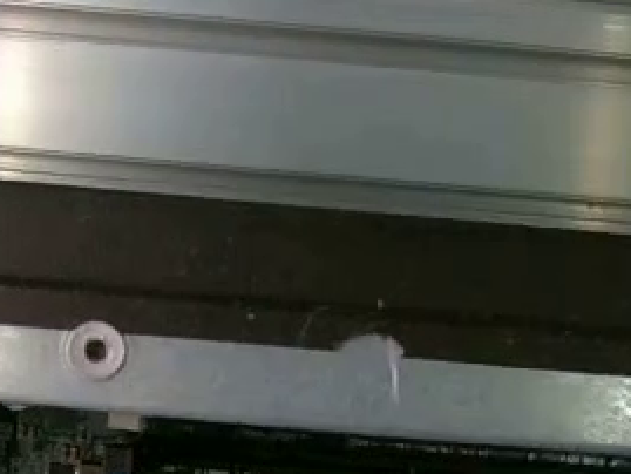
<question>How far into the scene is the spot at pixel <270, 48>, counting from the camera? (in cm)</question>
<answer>25.3 cm or so.</answer>
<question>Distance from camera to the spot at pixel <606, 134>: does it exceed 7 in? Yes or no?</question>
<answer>yes</answer>
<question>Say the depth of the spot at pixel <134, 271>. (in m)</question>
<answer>Roughly 0.076 m.</answer>
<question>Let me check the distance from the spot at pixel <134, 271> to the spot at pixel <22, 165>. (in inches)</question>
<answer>approx 7.4 in</answer>
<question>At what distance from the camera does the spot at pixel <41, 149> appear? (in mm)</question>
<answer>Depth: 250 mm.</answer>
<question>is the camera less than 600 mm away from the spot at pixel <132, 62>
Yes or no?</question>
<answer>yes</answer>
